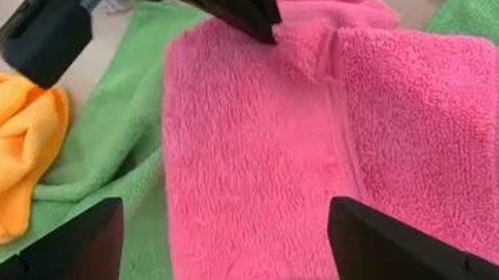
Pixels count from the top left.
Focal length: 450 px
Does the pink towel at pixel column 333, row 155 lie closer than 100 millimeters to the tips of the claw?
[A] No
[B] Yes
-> [A]
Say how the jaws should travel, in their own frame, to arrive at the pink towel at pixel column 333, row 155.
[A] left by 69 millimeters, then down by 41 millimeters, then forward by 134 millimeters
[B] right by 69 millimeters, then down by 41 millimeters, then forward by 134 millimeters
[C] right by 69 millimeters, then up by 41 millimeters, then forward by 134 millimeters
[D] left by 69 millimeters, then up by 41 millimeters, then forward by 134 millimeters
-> [B]
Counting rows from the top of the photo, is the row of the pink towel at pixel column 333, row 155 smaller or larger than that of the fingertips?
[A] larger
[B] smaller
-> [B]
